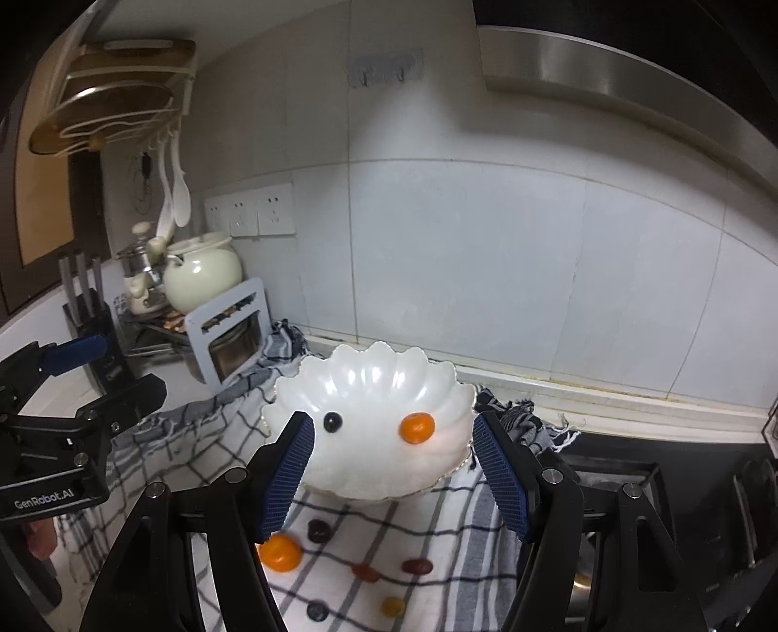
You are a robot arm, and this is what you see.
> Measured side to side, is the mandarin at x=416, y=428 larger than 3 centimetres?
yep
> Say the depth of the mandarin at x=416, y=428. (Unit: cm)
Approximately 37 centimetres.
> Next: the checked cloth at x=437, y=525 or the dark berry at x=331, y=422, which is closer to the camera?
The checked cloth.
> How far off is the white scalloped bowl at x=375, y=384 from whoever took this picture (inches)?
Around 19 inches.
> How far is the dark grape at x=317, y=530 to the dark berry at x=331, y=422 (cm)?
About 16 centimetres.
